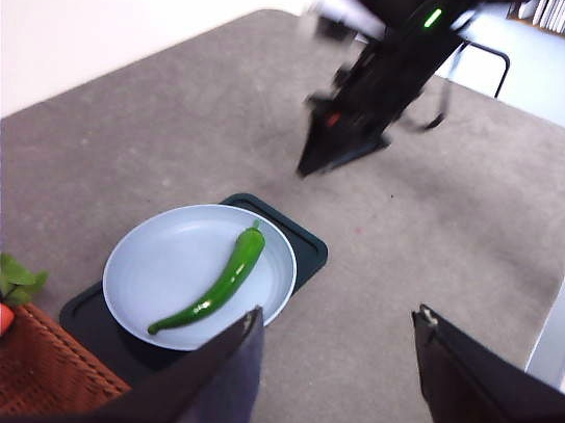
How deep is the wicker basket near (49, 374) relative to the fingertips, in the gripper's pointing direction, in inches?
9.6 in
gripper has to go left to reach the wicker basket?
yes
In the image seen by the wrist camera, must the arm shift upward or downward to aim at the wicker basket?
down
